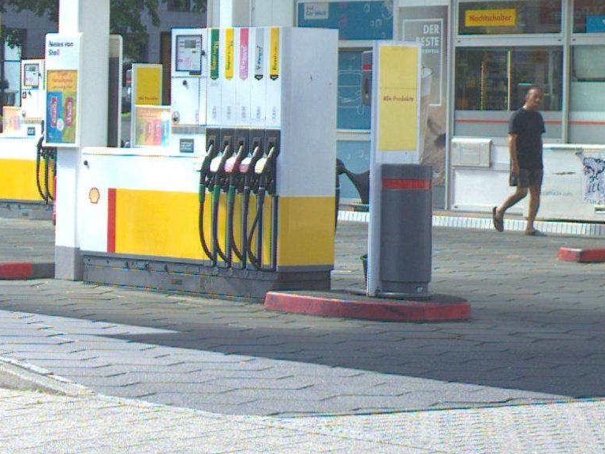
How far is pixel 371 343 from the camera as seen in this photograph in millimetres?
16443

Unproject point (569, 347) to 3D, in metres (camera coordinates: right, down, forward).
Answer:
(1.63, 0.73, 16.52)

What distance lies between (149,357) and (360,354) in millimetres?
1382

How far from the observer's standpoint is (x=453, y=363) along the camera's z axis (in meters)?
15.1

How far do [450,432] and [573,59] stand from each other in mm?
25214

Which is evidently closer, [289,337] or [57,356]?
[57,356]

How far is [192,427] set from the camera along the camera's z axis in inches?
448

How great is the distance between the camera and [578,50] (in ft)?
111

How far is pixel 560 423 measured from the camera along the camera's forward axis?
38.7ft

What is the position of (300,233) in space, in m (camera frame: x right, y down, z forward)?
(-0.01, 0.05, 19.05)

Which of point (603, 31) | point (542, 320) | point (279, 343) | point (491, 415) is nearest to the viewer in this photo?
point (491, 415)

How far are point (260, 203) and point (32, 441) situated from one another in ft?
28.2

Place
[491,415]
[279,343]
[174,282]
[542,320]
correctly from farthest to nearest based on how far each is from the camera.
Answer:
[174,282] → [542,320] → [279,343] → [491,415]

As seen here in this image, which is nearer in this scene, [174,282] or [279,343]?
[279,343]

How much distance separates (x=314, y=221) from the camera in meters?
19.1

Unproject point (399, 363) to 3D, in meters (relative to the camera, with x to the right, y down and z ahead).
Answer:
(0.54, 0.75, 15.07)

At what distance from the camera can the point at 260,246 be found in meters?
19.3

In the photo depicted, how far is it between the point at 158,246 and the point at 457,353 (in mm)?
5172

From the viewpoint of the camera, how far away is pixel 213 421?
37.6 ft

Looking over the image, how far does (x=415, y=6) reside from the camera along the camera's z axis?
35556 millimetres

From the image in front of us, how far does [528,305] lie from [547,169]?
1096cm

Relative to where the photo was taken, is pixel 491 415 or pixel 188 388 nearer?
pixel 491 415

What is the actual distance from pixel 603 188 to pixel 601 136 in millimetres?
1267
